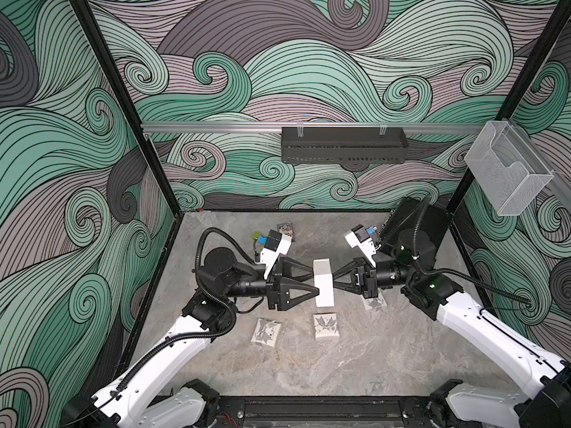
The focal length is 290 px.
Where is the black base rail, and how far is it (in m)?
(247, 415), 0.759 m
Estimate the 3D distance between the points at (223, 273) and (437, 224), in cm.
103.3
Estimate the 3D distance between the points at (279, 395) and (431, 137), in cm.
97.0
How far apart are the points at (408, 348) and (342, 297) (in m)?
0.25
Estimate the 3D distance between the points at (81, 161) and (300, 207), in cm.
78.0
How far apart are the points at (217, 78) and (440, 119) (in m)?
0.74
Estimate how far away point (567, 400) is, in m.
0.39
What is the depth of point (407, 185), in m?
1.18
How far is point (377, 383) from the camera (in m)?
0.80
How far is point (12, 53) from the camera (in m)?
0.56
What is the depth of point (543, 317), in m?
0.81
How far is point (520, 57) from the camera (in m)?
0.82
